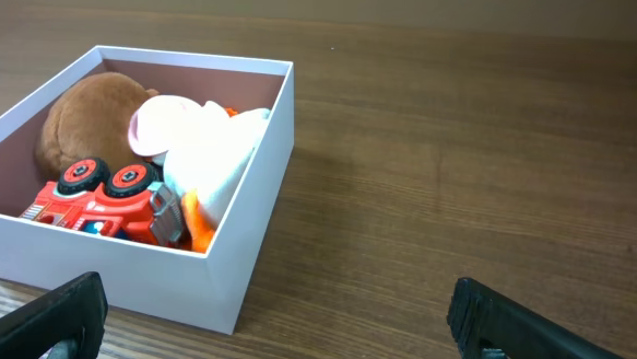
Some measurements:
the red car side relative to gripper (left/right): left
gripper advance needed to reach the red car (inches): 5
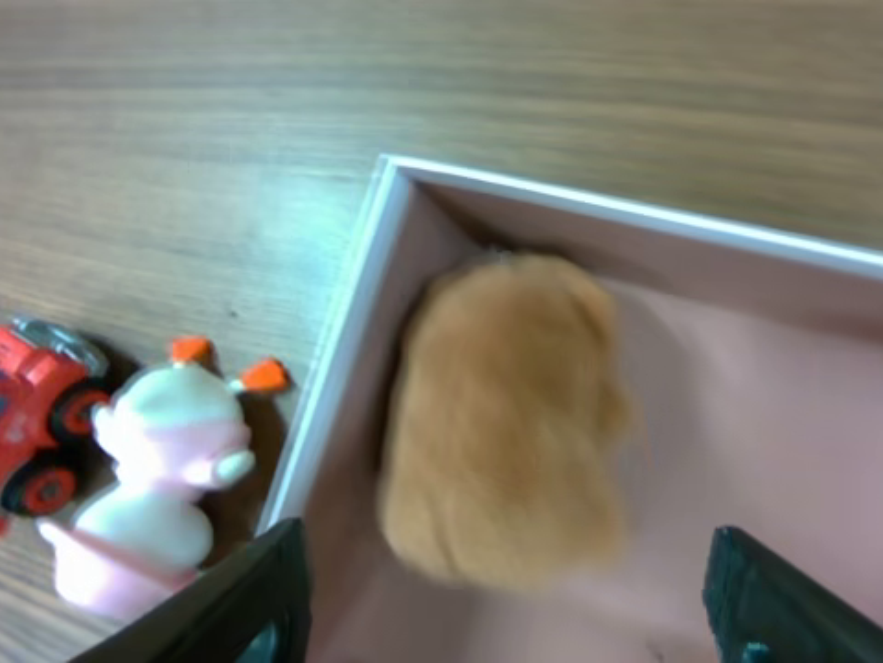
the red car side relative to gripper (left/right): left
gripper advance needed to reach the pink toy (inches): 5
